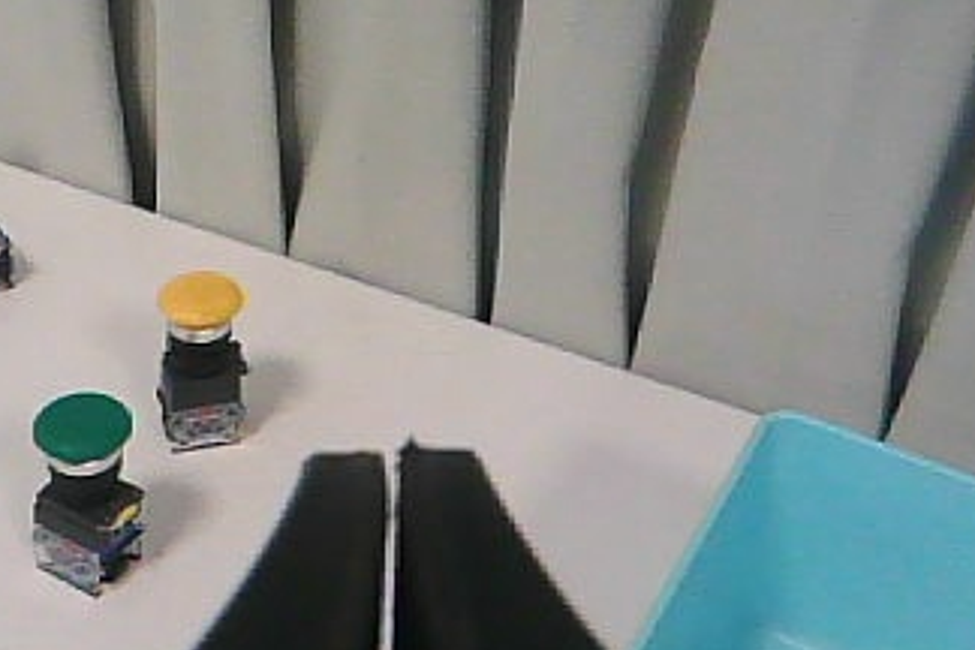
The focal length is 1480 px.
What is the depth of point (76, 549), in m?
0.602
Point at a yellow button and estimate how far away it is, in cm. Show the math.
Pixel: (197, 302)
Opposite edges: (160, 300), (242, 300)
Size in pixels = 242 - 160 = 82 px
Actual size ≈ 3.6 cm
Distance = focal length · actual size / size in pixels = 1480 · 3.6 / 82 = 65.0 cm
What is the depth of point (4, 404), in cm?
70.8
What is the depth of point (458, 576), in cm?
9.1
